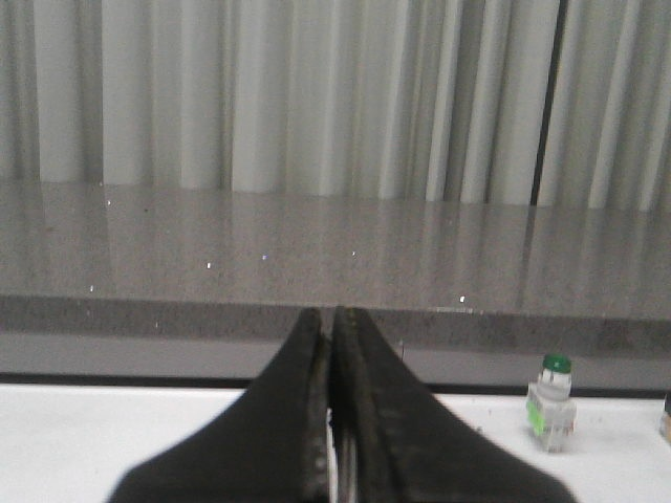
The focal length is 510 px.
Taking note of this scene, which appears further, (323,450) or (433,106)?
(433,106)

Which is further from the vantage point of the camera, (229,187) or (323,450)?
(229,187)

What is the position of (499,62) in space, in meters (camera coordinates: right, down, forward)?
(0.344, -0.350, 1.091)

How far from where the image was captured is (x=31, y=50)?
1.060 metres

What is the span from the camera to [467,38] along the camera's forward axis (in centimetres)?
109.9

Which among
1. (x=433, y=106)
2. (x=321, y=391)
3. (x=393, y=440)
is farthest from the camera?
(x=433, y=106)

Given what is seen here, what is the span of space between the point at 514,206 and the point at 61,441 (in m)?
0.940

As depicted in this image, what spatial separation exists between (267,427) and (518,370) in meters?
0.544

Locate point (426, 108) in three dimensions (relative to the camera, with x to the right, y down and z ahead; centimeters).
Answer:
(19.5, -26.0, 111.9)

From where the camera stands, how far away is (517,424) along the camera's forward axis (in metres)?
0.505

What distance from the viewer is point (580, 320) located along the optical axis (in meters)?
0.531

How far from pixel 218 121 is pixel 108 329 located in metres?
0.683

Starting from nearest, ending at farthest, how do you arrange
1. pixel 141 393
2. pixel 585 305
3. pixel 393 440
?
pixel 393 440
pixel 141 393
pixel 585 305

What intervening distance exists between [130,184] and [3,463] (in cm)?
78.4

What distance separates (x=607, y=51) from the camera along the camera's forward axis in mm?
1100

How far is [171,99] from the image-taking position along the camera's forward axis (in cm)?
108.9

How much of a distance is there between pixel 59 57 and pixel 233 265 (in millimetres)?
726

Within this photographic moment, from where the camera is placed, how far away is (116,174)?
1109 millimetres

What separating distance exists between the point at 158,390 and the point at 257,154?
0.655 metres

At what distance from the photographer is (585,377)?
56.3 centimetres

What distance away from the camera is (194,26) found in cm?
104.4

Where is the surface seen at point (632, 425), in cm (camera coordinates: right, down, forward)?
(29.2, 19.5, 51.0)

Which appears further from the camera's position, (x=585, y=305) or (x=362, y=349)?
(x=585, y=305)
